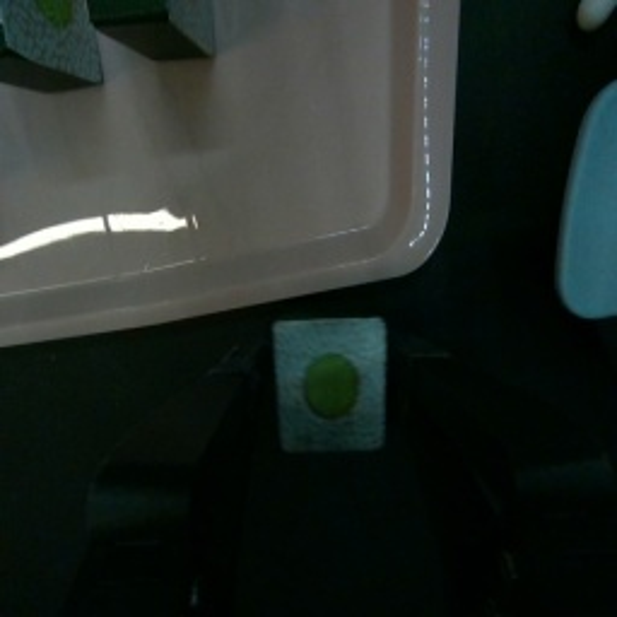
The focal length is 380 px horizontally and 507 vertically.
What distance separates point 567,119 from point 403,136 in millimetres? No need to be exact.
Answer: 56
How far is point 524,177 from me, looking through this camera in millimetres? No need to be exact.
Answer: 131
How far does point 567,119 lie from the point of view of this shot in millimetres? No need to be exact.
Answer: 127
